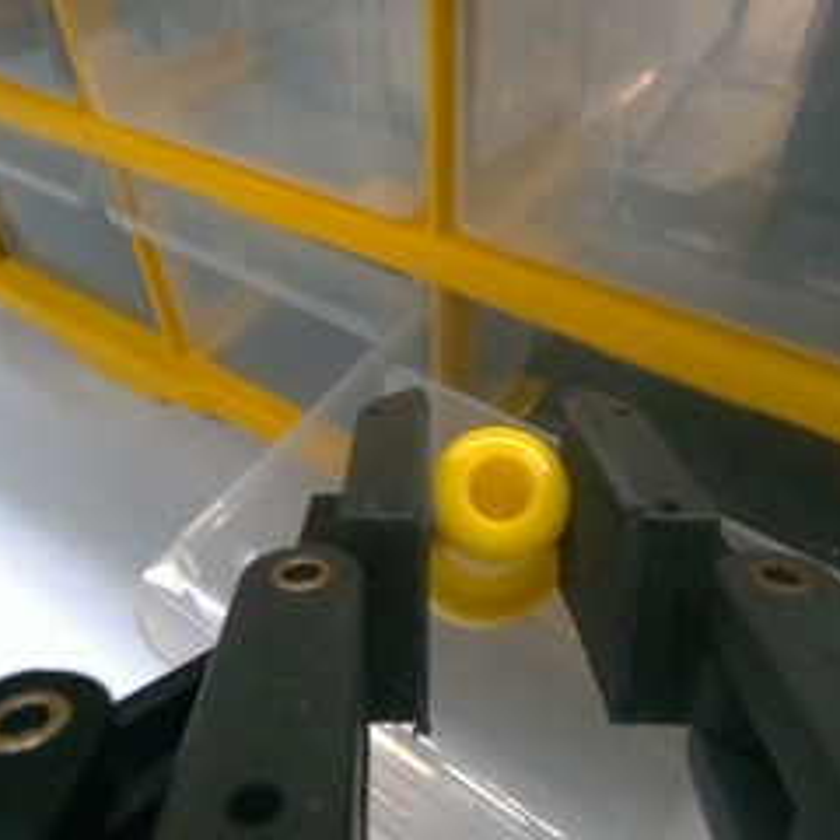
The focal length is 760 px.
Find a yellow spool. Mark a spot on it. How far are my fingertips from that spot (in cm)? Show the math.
Where the fingertips would meet: at (486, 463), depth ≈ 11.2 cm
Yellow spool: at (502, 491), depth ≈ 9.8 cm
Forward = object depth - fingertip depth = 9.8 - 11.2 = -1.4 cm
Right of the fingertips ≈ 0.1 cm
Down from the fingertips ≈ 0.3 cm
Distance = √(forward² + right² + down²) = √((-1.4)² + 0.1² + 0.3²) = 1.4 cm
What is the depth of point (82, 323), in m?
0.309
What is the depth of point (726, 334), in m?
0.149
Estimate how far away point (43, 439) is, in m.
0.301
